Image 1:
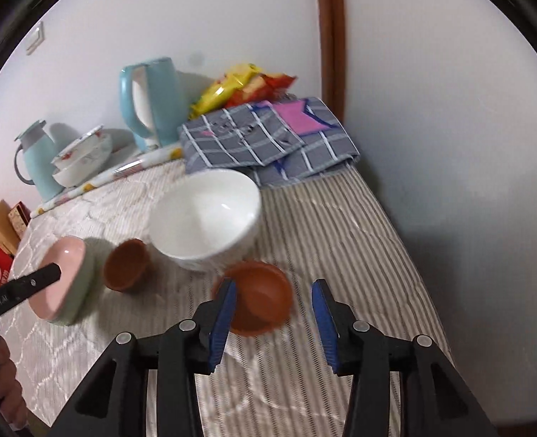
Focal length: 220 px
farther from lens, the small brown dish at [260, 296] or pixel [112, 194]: Pixel [112, 194].
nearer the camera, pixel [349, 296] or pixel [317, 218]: Pixel [349, 296].
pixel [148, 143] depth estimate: 0.385 metres.
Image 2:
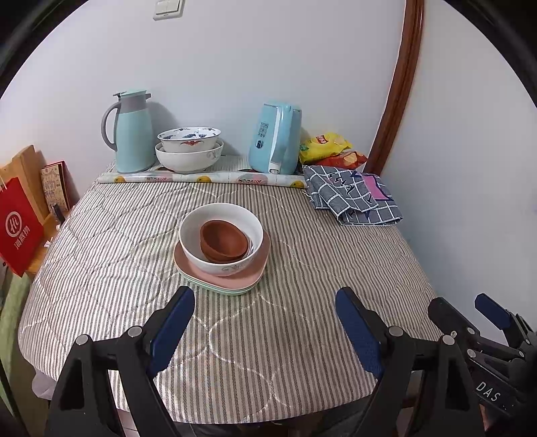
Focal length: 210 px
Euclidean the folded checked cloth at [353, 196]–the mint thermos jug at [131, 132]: 0.624 metres.
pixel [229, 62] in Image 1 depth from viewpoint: 0.440 metres.
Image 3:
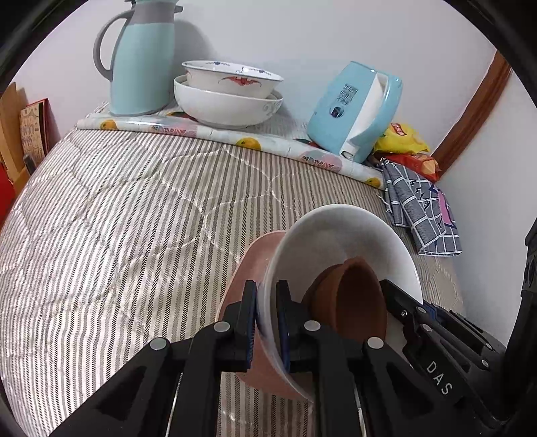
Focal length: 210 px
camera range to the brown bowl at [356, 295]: 0.126 metres.
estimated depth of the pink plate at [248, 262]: 0.165 metres.
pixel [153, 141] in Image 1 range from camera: 0.383 metres.
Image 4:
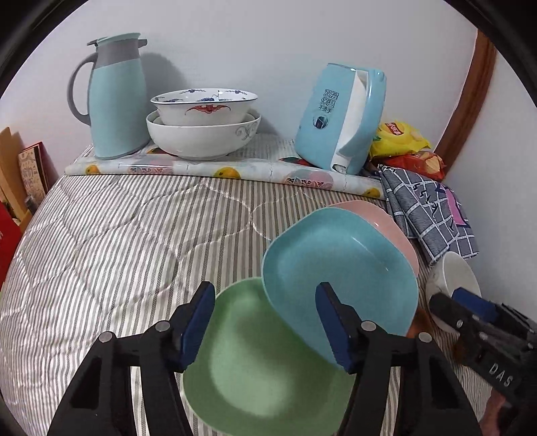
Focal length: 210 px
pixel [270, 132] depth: 0.433 metres.
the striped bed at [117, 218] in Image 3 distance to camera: 0.182 metres.
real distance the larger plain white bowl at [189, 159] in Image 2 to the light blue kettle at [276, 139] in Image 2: 0.222 metres.
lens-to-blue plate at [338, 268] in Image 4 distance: 0.188 metres.
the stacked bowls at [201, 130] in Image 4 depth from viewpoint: 0.233 metres.
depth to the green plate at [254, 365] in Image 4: 0.152 metres.
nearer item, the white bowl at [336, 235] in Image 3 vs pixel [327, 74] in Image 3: The white bowl at [336, 235] in Image 3.
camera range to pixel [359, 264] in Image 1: 0.217 metres.
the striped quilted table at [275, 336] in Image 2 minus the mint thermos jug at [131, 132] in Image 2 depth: -0.156 metres.
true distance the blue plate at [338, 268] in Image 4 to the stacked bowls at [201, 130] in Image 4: 0.230 metres.
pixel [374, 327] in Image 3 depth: 0.112 metres.
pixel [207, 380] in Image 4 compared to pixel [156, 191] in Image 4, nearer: Pixel [207, 380] in Image 4.
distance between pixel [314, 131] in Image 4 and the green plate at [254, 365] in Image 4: 0.344 metres.
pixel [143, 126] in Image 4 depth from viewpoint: 0.301 metres.
